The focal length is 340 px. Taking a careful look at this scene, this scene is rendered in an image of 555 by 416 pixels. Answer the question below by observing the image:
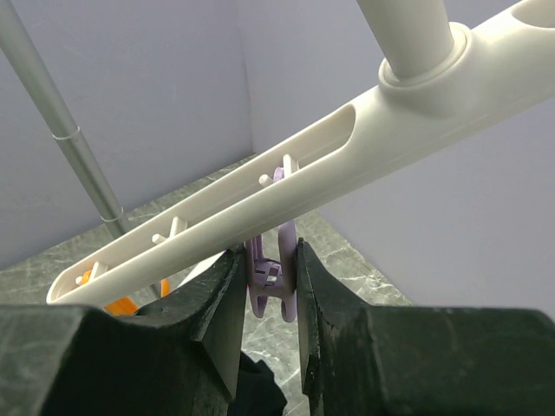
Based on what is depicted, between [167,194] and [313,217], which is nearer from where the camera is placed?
[313,217]

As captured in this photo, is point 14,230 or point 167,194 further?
point 167,194

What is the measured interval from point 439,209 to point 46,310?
1.520 ft

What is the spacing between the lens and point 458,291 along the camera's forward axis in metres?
0.47

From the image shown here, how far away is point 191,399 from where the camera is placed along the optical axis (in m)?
0.07

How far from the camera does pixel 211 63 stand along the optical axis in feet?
2.20

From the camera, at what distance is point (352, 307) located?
7.8 centimetres

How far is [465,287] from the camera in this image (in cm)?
45.3

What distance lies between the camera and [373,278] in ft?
1.95

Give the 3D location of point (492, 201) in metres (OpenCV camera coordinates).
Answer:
(0.229, -0.005, 0.372)

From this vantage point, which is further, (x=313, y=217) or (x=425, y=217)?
(x=313, y=217)

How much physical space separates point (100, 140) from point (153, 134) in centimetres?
10.0

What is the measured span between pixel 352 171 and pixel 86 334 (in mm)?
77

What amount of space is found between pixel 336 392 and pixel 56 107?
311 millimetres

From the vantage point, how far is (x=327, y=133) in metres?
0.11

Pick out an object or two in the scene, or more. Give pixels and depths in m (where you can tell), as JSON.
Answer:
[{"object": "purple clip", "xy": [277, 282], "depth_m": 0.140}, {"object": "slanted white hanger", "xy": [286, 186]}]

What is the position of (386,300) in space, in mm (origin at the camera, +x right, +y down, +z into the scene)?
(170, 156, 565)

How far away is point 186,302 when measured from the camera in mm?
80
